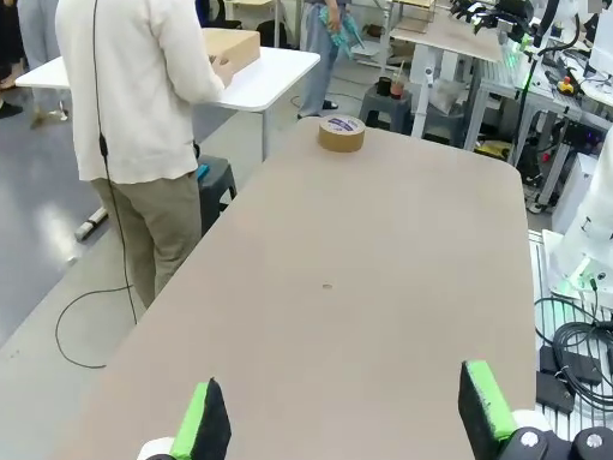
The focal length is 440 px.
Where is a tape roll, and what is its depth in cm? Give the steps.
Location: (341, 133)
Edge pixels: (318, 131), (363, 137)
Span in pixels = √((363 - 318)² + (137 - 131)²) = 45 px
Physical span ≈ 10.7 cm
Depth = focal length × physical span / span in pixels = 440 × 10.7 / 45 = 104.6 cm
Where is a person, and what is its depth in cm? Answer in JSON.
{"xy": [142, 91], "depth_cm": 89.7}
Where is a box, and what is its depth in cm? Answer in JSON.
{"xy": [230, 46], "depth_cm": 131.0}
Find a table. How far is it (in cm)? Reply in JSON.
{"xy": [398, 320], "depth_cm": 64.8}
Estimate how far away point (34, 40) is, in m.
2.462
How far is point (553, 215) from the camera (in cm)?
237.2
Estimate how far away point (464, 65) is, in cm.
241.7
